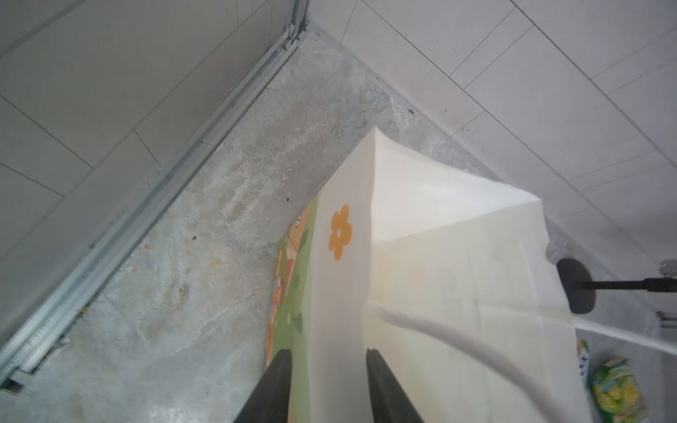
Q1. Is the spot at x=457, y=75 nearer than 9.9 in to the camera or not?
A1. Nope

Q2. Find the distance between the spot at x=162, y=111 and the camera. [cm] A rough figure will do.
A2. Roughly 29 cm

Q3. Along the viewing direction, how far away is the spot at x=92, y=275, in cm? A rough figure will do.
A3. Roughly 28 cm

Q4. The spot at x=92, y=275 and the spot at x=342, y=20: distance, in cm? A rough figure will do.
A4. Roughly 54 cm

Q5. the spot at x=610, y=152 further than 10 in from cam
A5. Yep

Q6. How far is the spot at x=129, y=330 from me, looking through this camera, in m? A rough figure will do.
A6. Roughly 0.27 m

